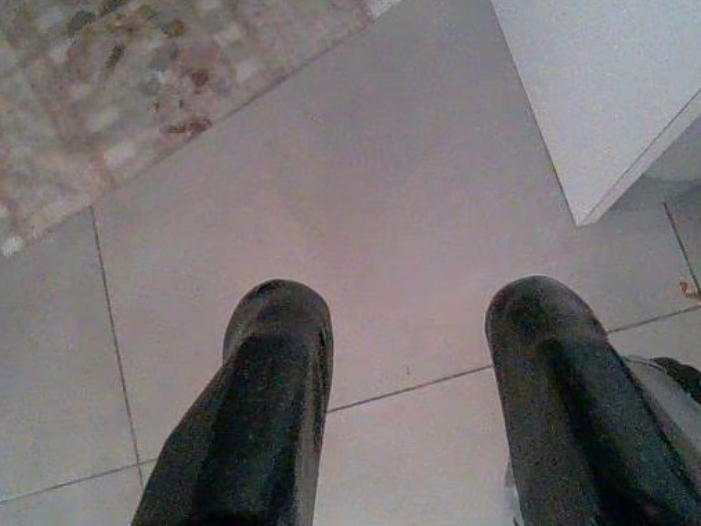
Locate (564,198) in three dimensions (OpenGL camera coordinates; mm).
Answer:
(208, 62, -541)

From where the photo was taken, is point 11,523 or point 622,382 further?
point 11,523

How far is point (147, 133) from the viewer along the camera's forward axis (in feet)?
2.121

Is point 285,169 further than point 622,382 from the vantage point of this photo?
Yes

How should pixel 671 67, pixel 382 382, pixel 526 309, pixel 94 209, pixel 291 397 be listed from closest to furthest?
pixel 291 397 → pixel 526 309 → pixel 671 67 → pixel 382 382 → pixel 94 209

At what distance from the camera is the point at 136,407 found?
600 millimetres

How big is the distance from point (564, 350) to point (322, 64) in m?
0.599

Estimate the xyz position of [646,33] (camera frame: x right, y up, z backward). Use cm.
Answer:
(15.8, 12.2, -29.8)

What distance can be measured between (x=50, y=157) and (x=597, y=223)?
0.602 m

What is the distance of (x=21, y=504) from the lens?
59.8cm

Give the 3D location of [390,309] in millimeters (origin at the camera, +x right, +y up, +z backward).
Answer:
(40, -46, -555)

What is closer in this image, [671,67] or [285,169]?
[671,67]

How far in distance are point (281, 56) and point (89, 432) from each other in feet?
1.501

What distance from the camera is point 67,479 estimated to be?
596 millimetres

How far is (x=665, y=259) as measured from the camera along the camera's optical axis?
1.682 ft

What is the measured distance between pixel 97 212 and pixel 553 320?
650 mm

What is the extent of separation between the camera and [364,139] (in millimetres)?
598

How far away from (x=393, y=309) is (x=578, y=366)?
487 millimetres

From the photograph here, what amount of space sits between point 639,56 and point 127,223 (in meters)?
0.528

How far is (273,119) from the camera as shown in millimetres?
622

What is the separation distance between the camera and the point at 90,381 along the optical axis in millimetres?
614

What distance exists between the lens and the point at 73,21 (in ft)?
2.241

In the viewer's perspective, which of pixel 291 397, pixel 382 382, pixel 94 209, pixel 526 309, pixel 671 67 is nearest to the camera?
pixel 291 397
